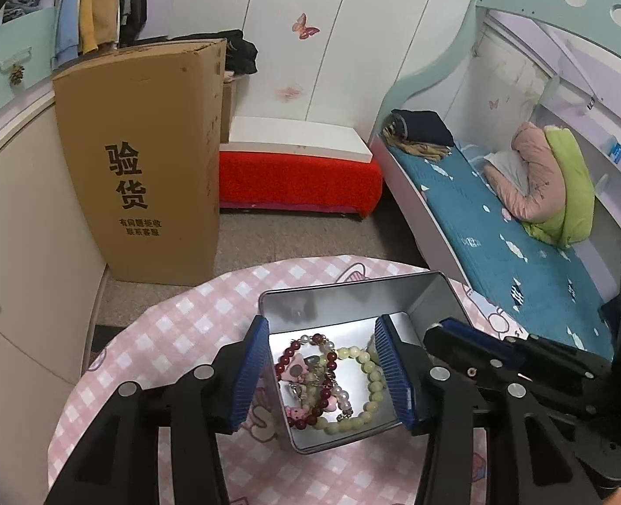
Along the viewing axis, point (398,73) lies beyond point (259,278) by 892 mm.
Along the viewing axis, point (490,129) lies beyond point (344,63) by 306 mm.
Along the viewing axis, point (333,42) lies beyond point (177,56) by 592 mm.
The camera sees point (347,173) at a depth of 1177 mm.
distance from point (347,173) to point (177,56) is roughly 895 mm
